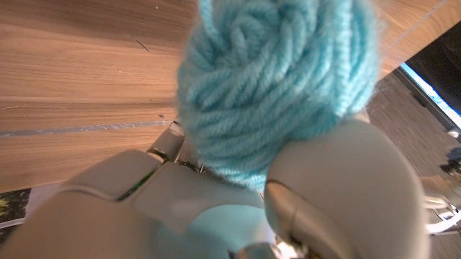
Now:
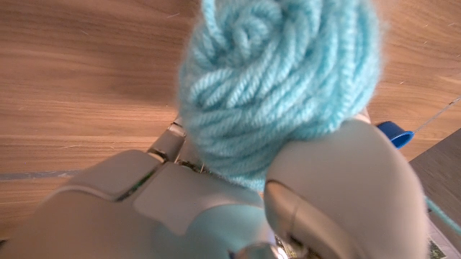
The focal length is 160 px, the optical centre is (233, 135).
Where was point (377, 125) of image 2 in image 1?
hidden
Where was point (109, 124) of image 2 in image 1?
[57, 86]
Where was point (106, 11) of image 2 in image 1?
out of view
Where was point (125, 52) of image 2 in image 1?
[69, 18]
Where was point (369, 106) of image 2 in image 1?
hidden
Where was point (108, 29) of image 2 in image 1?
out of view
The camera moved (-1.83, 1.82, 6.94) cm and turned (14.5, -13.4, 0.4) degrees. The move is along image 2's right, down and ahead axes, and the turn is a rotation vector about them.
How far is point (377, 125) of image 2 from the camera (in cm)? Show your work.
Same point in image 1: hidden, so can't triangulate
Estimated depth ≈ 41.1 cm
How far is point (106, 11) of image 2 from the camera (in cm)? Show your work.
Same point in image 1: out of view, so can't triangulate
Estimated depth ≈ 15.8 cm
